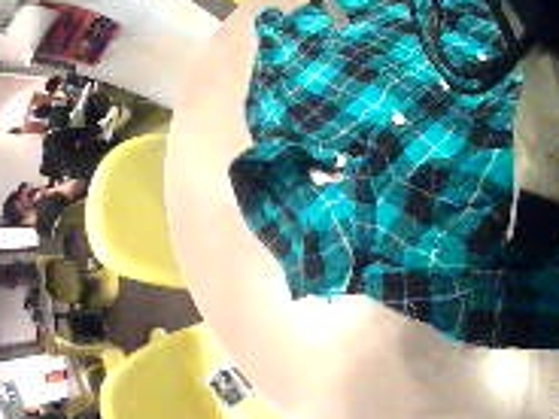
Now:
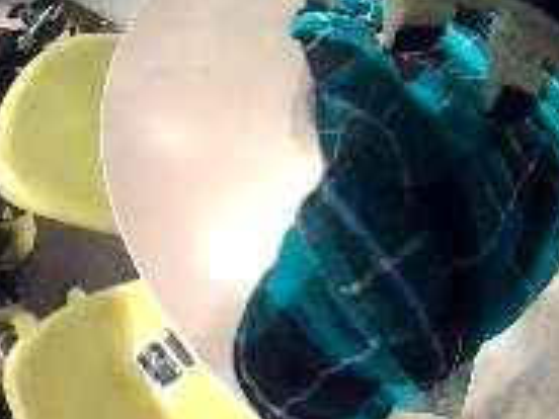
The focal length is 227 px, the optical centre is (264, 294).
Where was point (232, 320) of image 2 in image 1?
[251, 341]
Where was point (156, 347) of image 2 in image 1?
[225, 373]
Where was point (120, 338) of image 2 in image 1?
[196, 366]
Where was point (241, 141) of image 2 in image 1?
[246, 243]
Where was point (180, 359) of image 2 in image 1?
[244, 384]
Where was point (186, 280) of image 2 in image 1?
[228, 320]
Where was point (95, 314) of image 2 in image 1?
[176, 347]
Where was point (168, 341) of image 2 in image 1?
[234, 369]
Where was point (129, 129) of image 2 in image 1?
[188, 232]
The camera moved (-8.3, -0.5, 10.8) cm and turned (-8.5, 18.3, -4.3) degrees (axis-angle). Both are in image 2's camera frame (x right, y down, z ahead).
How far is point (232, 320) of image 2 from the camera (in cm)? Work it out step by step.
Match in image 1: (251, 341)
Lens distortion: small
Corrected for the turn = (251, 341) rotated by (8.5, -18.3, 4.3) degrees = (173, 305)
Disparity in x = 173 - 232 = -59 px
Pixels from centre = 173 - 264 = -91 px
Depth = (focal length · move right - pixels from centre · move ahead) / disparity = (227 · (-8.3) - (-91) · 10.8) / (-59) = (-1884.1 - (-982.8)) / (-59) = -901.3 / (-59) = 15.3 cm
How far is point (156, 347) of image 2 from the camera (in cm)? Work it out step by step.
Match in image 1: (225, 373)
Lens distortion: too large to triangulate
Depth ≈ 56.4 cm
